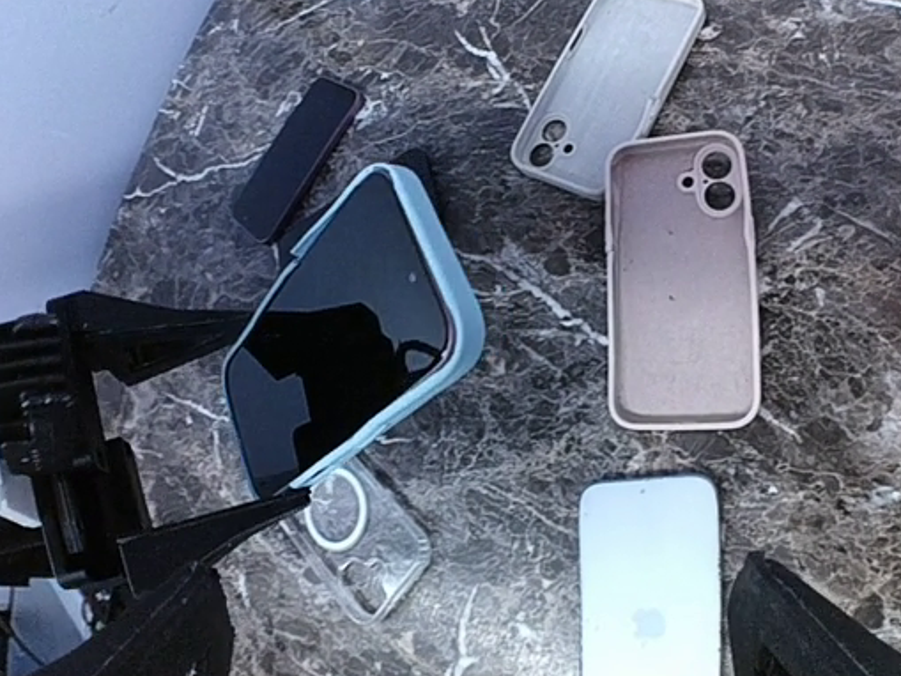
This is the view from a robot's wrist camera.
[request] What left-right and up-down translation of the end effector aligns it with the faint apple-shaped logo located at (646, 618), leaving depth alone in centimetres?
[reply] 8.0 cm right, then 16.3 cm down
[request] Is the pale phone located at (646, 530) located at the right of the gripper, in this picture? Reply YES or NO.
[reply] YES
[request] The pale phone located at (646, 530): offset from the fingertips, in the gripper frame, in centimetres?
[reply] 8.0 cm right, then 13.0 cm down, then 13.4 cm forward
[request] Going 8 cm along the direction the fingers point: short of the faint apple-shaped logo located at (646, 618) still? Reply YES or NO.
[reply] YES
